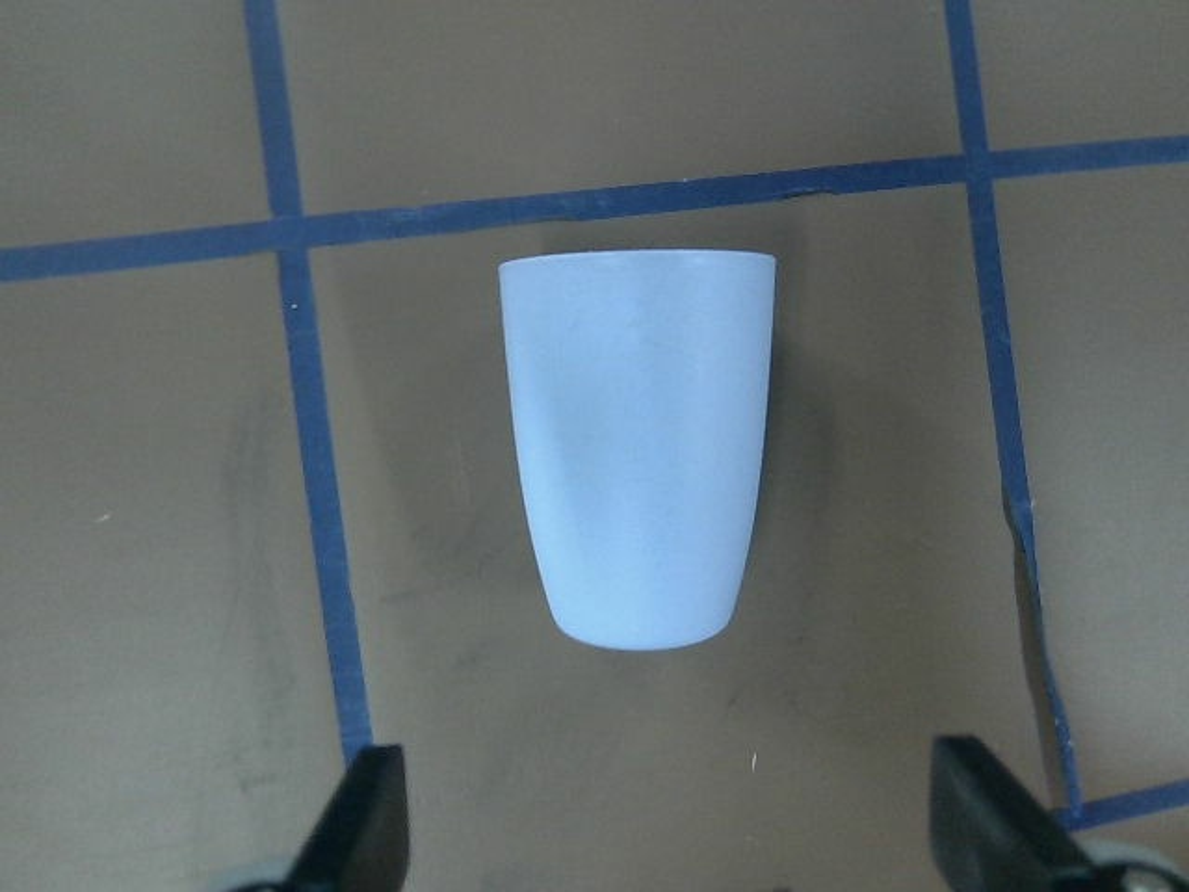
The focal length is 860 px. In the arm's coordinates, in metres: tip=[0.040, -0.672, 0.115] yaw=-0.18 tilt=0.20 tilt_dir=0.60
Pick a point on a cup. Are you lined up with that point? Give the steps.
Cup: at (638, 348)
Spot straight below the gripper: (583, 640)
Gap right in the image ≈ 0.007 m
Gap up in the image ≈ 0.086 m
Image right, in the arm's axes = (cos(yaw), sin(yaw)) = (cos(-0.18), sin(-0.18)) = (0.984, -0.179)
Image up, in the arm's axes = (-sin(yaw), cos(yaw)) = (0.179, 0.984)
Move = gap right × image right + gap up × image up = 0.007 × (0.984, -0.179) + 0.086 × (0.179, 0.984) = (0.022, 0.083) m
Target = tip + move = (0.040, -0.672) + (0.022, 0.083) = (0.062, -0.589) m
Distance to move = √(0.022² + 0.083²) = 0.086 m
Lined up (within 0.02 m)? 0.086 ≥ 0.02, so no
